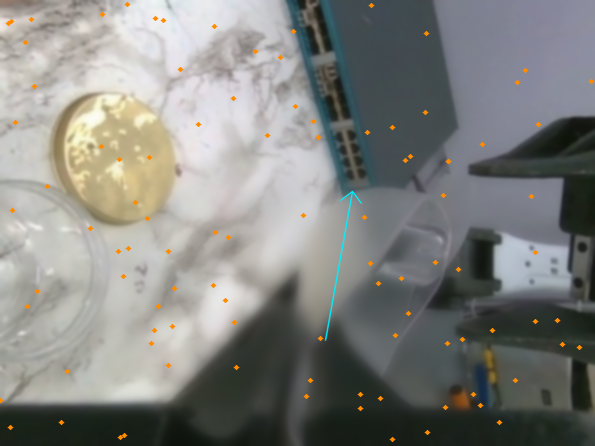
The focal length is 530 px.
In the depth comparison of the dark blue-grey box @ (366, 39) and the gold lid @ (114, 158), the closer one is the gold lid.
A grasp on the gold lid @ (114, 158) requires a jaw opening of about 3in.
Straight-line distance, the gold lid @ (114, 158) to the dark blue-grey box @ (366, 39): 13in.
